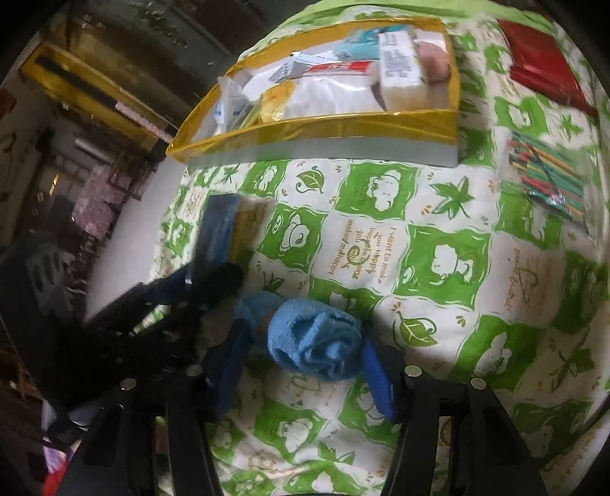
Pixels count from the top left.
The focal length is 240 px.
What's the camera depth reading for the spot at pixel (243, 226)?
around 18 centimeters

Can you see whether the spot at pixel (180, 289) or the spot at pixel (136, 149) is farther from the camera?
the spot at pixel (136, 149)

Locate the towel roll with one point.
(316, 343)

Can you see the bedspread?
yes

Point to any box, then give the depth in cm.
(316, 129), 12 centimeters

